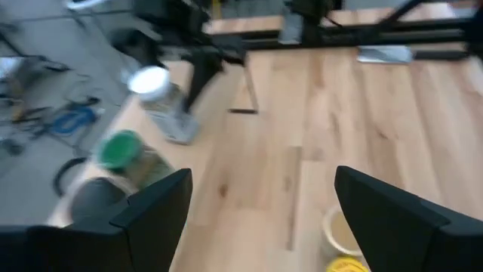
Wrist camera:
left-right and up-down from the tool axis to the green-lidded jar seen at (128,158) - 0.119 metres left, 0.040 metres down.
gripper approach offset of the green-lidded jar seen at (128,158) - 0.112 metres.
